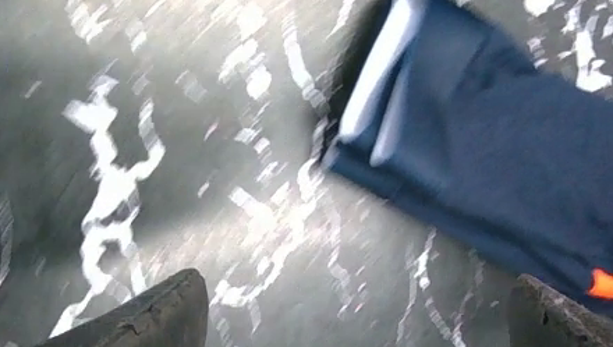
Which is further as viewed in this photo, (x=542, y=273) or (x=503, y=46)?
(x=542, y=273)

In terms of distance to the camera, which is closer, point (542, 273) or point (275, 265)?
point (275, 265)

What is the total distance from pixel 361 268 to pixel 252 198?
58mm

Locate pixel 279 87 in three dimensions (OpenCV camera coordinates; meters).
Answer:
(-0.009, -0.032, 0.228)

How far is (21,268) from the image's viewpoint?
20.6cm

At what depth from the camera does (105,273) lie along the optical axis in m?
0.22

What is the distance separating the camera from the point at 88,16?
202 millimetres

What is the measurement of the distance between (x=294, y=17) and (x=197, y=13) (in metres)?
0.04

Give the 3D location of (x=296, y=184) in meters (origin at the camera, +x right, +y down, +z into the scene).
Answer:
(-0.003, 0.005, 0.237)

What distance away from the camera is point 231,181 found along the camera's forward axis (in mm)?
227

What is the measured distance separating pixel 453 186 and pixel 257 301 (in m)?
0.09

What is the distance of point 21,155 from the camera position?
20.1 centimetres

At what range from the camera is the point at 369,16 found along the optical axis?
23.6cm

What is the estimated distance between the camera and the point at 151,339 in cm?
11.2

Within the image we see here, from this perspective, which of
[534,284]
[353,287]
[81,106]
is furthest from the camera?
[353,287]

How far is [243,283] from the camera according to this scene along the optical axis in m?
0.24

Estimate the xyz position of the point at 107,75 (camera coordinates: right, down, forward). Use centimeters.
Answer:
(-6.4, -3.2, 20.7)

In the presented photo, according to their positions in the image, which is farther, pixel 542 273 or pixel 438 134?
pixel 542 273

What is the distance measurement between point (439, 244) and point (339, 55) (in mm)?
96

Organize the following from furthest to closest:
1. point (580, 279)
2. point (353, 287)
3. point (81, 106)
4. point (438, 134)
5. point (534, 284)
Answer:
point (580, 279), point (353, 287), point (438, 134), point (81, 106), point (534, 284)

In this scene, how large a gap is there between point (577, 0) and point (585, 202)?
9.3 centimetres

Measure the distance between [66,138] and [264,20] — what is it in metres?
0.08

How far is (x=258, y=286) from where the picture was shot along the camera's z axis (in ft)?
0.78
